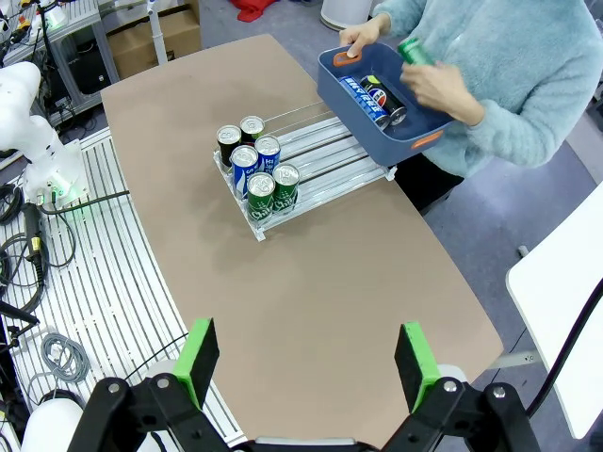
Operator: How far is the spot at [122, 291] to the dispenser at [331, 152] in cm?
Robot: 63.9 cm.
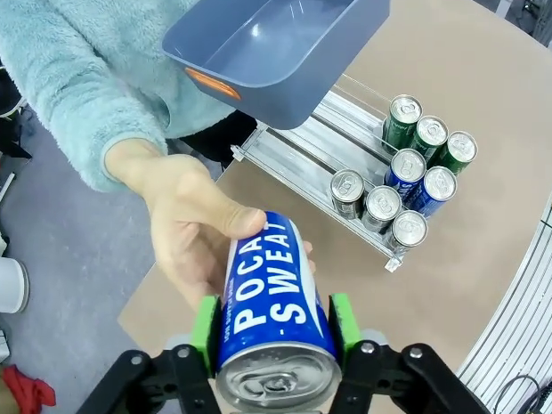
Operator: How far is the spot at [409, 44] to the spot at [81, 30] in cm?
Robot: 66.5 cm.
